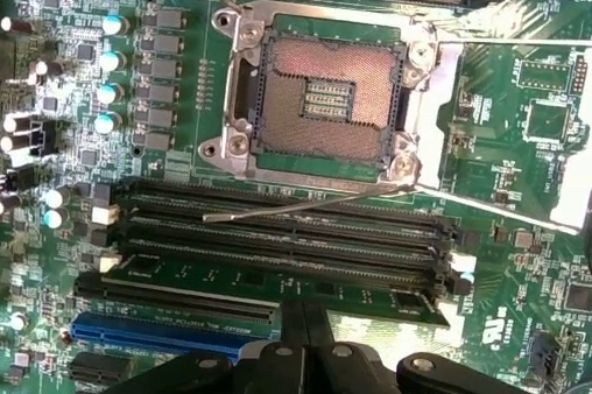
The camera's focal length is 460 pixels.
Does the CPU socket measure narrower than 0.14 metres?
(a) Yes
(b) No
a
with the ram as reference, is the CPU socket up or down in the image
(a) up
(b) down
a
